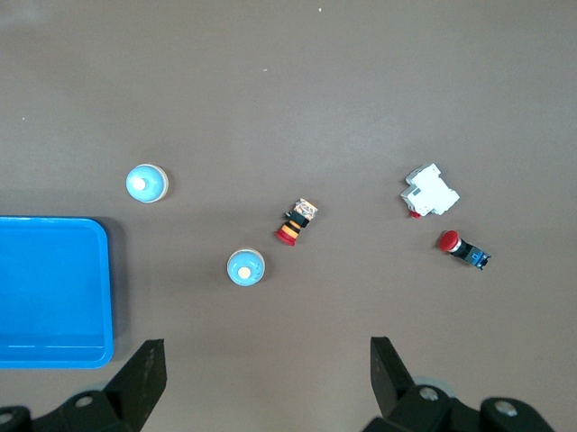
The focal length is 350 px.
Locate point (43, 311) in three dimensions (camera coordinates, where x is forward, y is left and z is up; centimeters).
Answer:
(61.0, 43.6, -16.7)

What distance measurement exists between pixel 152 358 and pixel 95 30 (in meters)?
0.604

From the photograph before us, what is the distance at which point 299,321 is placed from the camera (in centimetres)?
62.3

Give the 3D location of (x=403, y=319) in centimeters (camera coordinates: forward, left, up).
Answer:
(62.5, -20.3, -18.3)

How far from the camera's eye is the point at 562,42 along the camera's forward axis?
22.09 inches

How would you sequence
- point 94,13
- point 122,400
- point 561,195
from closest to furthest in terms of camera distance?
point 122,400 < point 94,13 < point 561,195

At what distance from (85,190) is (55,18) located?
0.897 feet

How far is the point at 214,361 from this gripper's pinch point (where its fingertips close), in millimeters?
526

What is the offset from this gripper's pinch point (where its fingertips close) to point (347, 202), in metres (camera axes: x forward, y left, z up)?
(0.431, -0.108, 0.084)

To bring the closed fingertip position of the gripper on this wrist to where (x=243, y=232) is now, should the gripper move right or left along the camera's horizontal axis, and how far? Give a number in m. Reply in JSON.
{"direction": "left", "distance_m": 0.069}

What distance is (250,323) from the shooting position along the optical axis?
622mm

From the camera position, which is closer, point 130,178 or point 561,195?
point 130,178

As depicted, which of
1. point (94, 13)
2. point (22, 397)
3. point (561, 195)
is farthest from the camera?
point (22, 397)

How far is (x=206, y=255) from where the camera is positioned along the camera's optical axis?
0.604 m

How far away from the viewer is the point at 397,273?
2.009 ft

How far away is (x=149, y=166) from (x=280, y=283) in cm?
29.4

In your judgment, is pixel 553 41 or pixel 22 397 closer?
pixel 553 41

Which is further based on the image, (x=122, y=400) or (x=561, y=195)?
(x=561, y=195)

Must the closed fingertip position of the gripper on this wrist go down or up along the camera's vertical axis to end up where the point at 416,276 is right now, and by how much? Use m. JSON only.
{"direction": "down", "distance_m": 0.045}

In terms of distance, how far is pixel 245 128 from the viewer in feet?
1.887

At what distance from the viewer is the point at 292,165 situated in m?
0.585

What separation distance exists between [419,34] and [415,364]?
57.1 centimetres

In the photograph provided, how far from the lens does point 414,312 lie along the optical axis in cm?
62.3

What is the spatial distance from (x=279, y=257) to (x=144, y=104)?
339 mm

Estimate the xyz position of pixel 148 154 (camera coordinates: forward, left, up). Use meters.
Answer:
(0.579, 0.237, 0.105)

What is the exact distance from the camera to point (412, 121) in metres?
0.576

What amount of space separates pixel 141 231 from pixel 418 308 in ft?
1.655
